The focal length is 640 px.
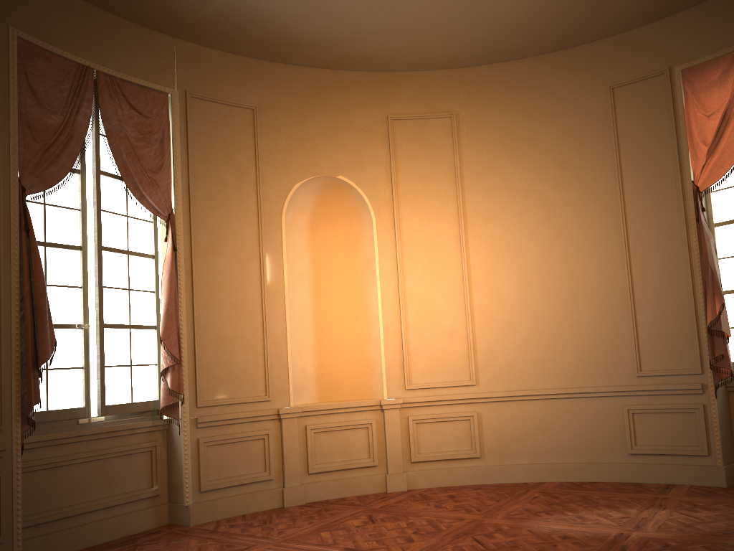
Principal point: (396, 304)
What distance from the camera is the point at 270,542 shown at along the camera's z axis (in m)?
4.61

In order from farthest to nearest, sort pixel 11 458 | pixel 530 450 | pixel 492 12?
pixel 530 450 > pixel 492 12 > pixel 11 458

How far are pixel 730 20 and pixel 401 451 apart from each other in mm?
4870

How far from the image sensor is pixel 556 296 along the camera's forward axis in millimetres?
6268

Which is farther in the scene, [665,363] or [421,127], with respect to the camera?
[421,127]

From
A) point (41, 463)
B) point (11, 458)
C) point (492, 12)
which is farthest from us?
point (492, 12)

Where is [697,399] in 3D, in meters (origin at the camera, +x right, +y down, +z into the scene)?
(2.67, 0.84, 5.62)

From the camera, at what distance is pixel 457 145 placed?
6.56m

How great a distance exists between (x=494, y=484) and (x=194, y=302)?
3302 mm

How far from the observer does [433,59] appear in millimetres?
6443

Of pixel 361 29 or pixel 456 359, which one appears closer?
pixel 361 29

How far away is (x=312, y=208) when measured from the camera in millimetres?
6655

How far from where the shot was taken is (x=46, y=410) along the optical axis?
184 inches

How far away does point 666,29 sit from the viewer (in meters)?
5.89

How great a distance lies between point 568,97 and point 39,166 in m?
4.76

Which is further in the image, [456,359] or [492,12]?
[456,359]

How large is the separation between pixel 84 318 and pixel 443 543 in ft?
10.6

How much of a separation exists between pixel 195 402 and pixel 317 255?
205cm

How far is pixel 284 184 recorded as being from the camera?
20.3 feet

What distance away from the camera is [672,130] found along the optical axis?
229 inches

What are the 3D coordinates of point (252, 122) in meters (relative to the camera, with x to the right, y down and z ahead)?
(-1.38, -1.75, 6.08)

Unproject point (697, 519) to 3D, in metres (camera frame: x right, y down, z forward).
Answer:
(2.13, 1.52, 4.49)

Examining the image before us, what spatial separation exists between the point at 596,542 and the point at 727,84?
13.3 ft
